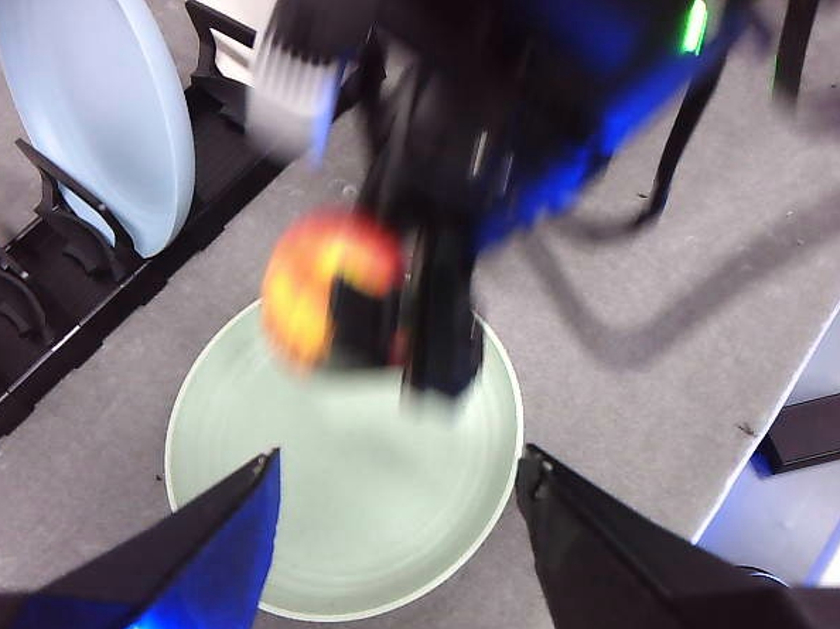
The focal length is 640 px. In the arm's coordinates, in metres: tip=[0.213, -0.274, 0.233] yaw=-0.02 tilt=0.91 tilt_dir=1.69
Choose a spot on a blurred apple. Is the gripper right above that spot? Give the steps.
Blurred apple: at (320, 281)
Spot straight below the gripper: (480, 616)
Gap right in the image ≈ -0.035 m
Gap up in the image ≈ 0.082 m
Image right, in the arm's axes = (cos(yaw), sin(yaw)) = (cos(-0.02), sin(-0.02)) = (1.000, -0.020)
Image up, in the arm's axes = (-sin(yaw), cos(yaw)) = (0.020, 1.000)
Move = gap right × image right + gap up × image up = -0.035 × (1.000, -0.020) + 0.082 × (0.020, 1.000) = (-0.033, 0.083) m
Target = tip + move = (0.213, -0.274) + (-0.033, 0.083) = (0.180, -0.191) m
Length of the move = √((-0.033)² + 0.083²) = 0.089 m
Lined up (within 0.02 m)? 0.089 ≥ 0.02, so no
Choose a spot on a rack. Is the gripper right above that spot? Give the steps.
Rack: at (23, 324)
Spot straight below the gripper: (480, 616)
Gap right in the image ≈ -0.292 m
Gap up in the image ≈ 0.188 m
Image right, in the arm's axes = (cos(yaw), sin(yaw)) = (cos(-0.02), sin(-0.02)) = (1.000, -0.020)
Image up, in the arm's axes = (-sin(yaw), cos(yaw)) = (0.020, 1.000)
Move = gap right × image right + gap up × image up = -0.292 × (1.000, -0.020) + 0.188 × (0.020, 1.000) = (-0.288, 0.194) m
Target = tip + move = (0.213, -0.274) + (-0.288, 0.194) = (-0.075, -0.080) m
Length of the move = √((-0.288)² + 0.194²) = 0.347 m
Lined up (within 0.02 m)? 0.347 ≥ 0.02, so no
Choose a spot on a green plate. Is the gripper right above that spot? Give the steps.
Green plate: at (348, 522)
Spot straight below the gripper: (480, 616)
Gap right in the image ≈ -0.067 m
Gap up in the image ≈ 0.048 m
Image right, in the arm's axes = (cos(yaw), sin(yaw)) = (cos(-0.02), sin(-0.02)) = (1.000, -0.020)
Image up, in the arm's axes = (-sin(yaw), cos(yaw)) = (0.020, 1.000)
Move = gap right × image right + gap up × image up = -0.067 × (1.000, -0.020) + 0.048 × (0.020, 1.000) = (-0.066, 0.049) m
Target = tip + move = (0.213, -0.274) + (-0.066, 0.049) = (0.147, -0.225) m
Length of the move = √((-0.066)² + 0.049²) = 0.082 m
Lined up (within 0.02 m)? 0.082 ≥ 0.02, so no
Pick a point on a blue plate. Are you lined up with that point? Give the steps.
Blue plate: at (94, 112)
Spot straight below the gripper: (480, 616)
Gap right in the image ≈ -0.223 m
Gap up in the image ≈ 0.300 m
Image right, in the arm's axes = (cos(yaw), sin(yaw)) = (cos(-0.02), sin(-0.02)) = (1.000, -0.020)
Image up, in the arm's axes = (-sin(yaw), cos(yaw)) = (0.020, 1.000)
Move = gap right × image right + gap up × image up = -0.223 × (1.000, -0.020) + 0.300 × (0.020, 1.000) = (-0.217, 0.304) m
Target = tip + move = (0.213, -0.274) + (-0.217, 0.304) = (-0.004, 0.030) m
Length of the move = √((-0.217)² + 0.304²) = 0.374 m
Lined up (within 0.02 m)? 0.374 ≥ 0.02, so no
